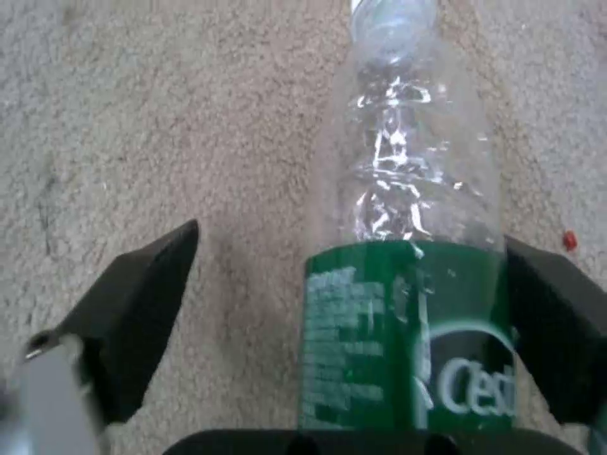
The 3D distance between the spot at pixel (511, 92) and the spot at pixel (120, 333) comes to 16.8 cm.
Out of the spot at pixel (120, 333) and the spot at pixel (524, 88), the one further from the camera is the spot at pixel (524, 88).
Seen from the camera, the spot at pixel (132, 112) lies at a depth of 14.6 cm.
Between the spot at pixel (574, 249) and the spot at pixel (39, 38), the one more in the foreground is the spot at pixel (574, 249).
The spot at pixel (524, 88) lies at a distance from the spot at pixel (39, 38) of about 23.1 cm.
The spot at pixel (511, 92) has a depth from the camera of 14.0 cm.
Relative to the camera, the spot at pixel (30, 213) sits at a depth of 12.8 cm.
